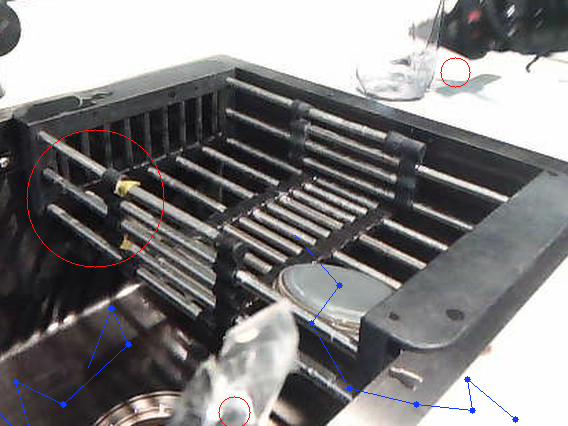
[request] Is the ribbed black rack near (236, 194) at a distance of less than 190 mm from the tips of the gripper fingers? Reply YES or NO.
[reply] NO.
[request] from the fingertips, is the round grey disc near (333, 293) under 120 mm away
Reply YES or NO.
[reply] NO.
